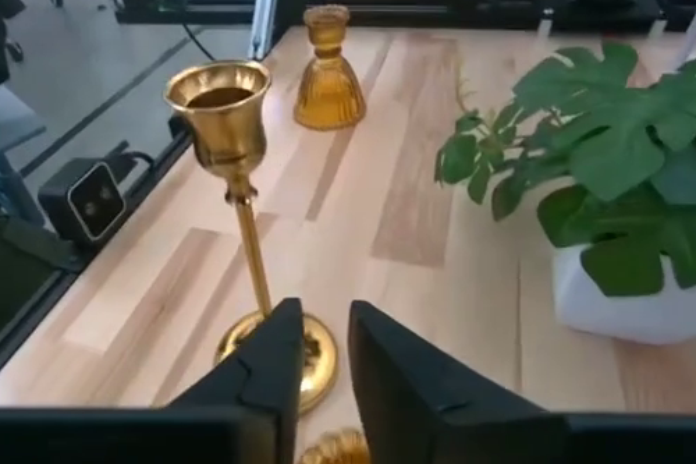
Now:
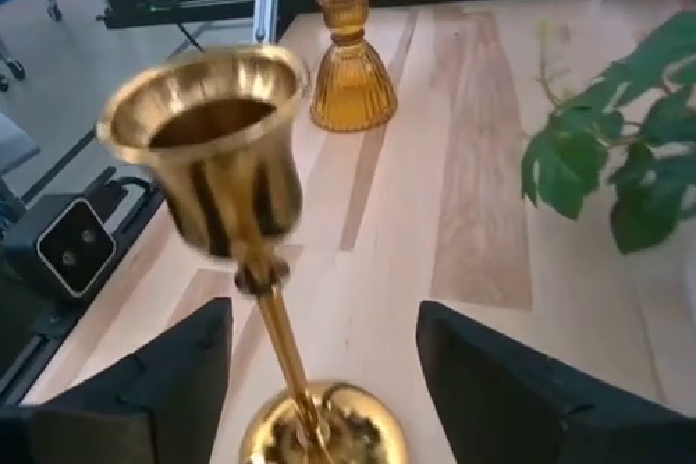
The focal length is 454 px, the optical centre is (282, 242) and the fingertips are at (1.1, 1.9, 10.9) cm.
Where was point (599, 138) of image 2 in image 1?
[495, 143]
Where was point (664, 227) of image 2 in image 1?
[515, 201]
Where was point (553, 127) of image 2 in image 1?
[456, 131]
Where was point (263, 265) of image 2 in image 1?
[242, 185]
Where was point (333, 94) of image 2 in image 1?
[313, 97]
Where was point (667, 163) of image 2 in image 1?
[525, 161]
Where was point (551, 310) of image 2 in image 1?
[457, 270]
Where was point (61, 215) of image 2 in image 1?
[87, 173]
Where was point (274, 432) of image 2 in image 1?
[238, 340]
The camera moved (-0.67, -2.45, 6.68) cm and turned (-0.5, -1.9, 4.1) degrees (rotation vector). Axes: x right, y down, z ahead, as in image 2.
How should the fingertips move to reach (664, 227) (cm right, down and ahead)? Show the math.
Match in image 1: (515, 201)
Lens distortion: small
Without the rotation = (515, 201) rotated by (0.5, 1.9, -4.1) degrees = (531, 179)
Parallax in x = 531 - 664 = -133 px
Pixels from centre = 531 - 282 = 249 px
Depth = (focal length * move right - pixels from centre * move ahead) / parallax = (454 * (-0.67) - 249 * 6.68) / (-133) = (-304.18 - 1663.32) / (-133) = -1967.5 / (-133) = 14.8 cm
Right of the camera = (x - centre x) * depth / focal length = (664 - 282) * 14.8 / 454 = 12.5 cm
Down from the camera = (y - centre y) * depth / focal length = (227 - 242) * 14.8 / 454 = -0.5 cm
From the fingertips = (right, down, depth) - fingertips = (12.5, -0.5, 14.8) - (1.1, 1.9, 10.9) = (11.4, -2.4, 3.9) cm
Between the fingers? no
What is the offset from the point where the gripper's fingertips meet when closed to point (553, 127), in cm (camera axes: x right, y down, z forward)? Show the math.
Match in image 1: (456, 131)
Lens distortion: small
Without the rotation = (456, 131) rotated by (0.5, 1.9, -4.1) degrees = (465, 112)
Parallax in x = 465 - 553 = -88 px
Pixels from centre = 465 - 282 = 183 px
Depth = (focal length * move right - pixels from centre * move ahead) / parallax = (454 * (-0.67) - 183 * 6.68) / (-88) = (-304.18 - 1222.44) / (-88) = -1526.62 / (-88) = 17.3 cm
Right of the camera = (x - centre x) * depth / focal length = (553 - 282) * 17.3 / 454 = 10.3 cm
Down from the camera = (y - centre y) * depth / focal length = (127 - 242) * 17.3 / 454 = -4.4 cm
From the fingertips = (right, down, depth) - fingertips = (10.3, -4.4, 17.3) - (1.1, 1.9, 10.9) = (9.2, -6.3, 6.4) cm
Between the fingers? no
